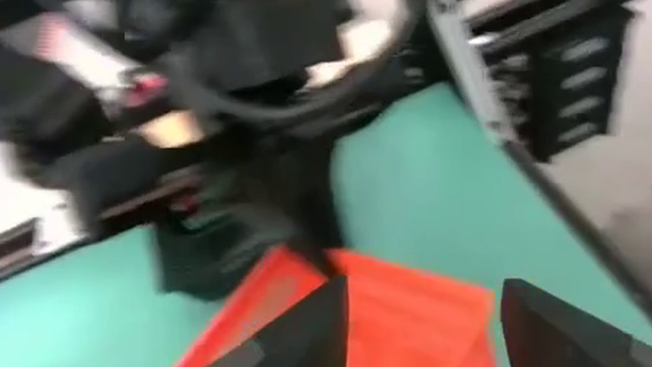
Point [471, 248] sits 33.7 cm from the camera.
Of the basket located at [393, 328] and point [575, 124], the camera is farther from point [575, 124].
The range from the camera to point [80, 347] is 40.2 cm.
Relative to the camera, point [270, 125] sits at a depth of 22.5 cm.
The distance between the lens and point [171, 28] is 21.0 cm.
Point [381, 142] has a depth from the camera of 44.0 cm.
Point [247, 23] has a depth from the camera of 18.7 cm.
